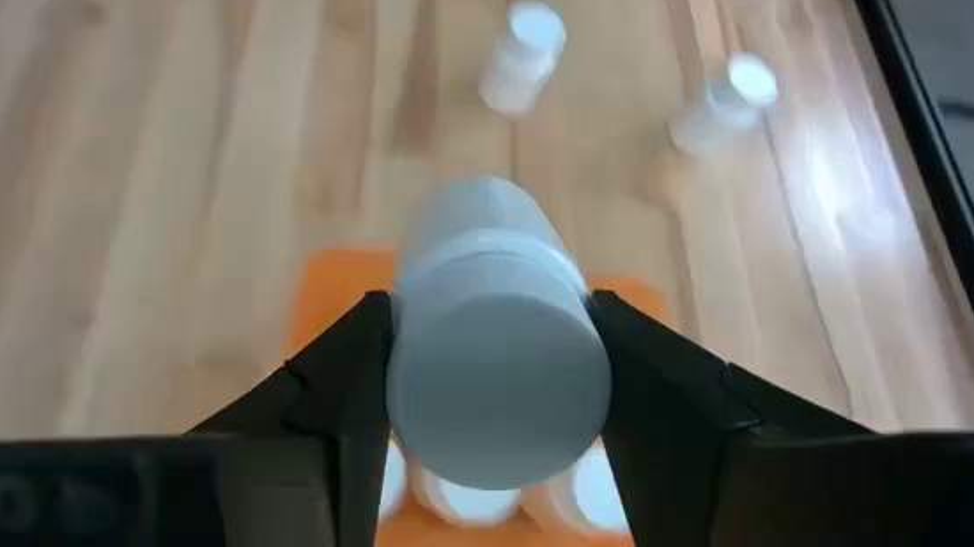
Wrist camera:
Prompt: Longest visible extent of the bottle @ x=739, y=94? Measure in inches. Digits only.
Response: 3.0

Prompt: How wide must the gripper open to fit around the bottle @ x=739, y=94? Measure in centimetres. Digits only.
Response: 3.7

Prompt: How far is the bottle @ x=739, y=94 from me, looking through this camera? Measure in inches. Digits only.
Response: 14.5

